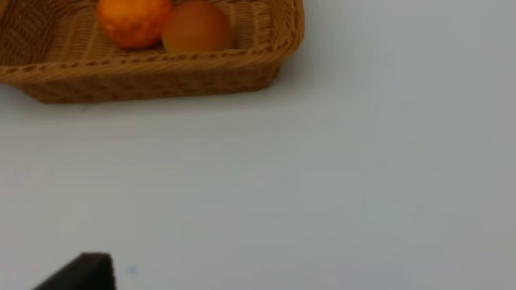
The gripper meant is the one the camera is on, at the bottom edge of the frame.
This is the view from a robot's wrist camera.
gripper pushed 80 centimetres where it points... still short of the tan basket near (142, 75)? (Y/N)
N
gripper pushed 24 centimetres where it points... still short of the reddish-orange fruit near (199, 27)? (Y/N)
Y
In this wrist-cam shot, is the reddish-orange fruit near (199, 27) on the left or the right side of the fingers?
Left
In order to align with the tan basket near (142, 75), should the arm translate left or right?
Left
